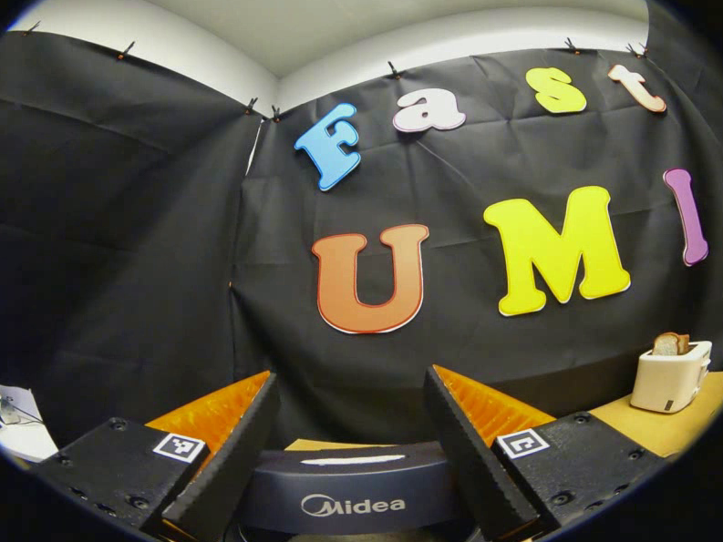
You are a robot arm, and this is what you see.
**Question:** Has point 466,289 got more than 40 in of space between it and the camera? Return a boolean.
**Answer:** false

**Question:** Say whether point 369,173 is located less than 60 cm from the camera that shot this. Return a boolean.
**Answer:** false

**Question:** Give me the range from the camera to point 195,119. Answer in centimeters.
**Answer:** I'd estimate 74.1 cm.

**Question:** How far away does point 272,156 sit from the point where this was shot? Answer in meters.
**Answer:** Maybe 0.924 m.

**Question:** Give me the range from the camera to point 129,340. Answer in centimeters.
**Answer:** It's 53.0 cm away.

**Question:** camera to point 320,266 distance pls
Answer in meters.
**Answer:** I'd say 0.720 m.

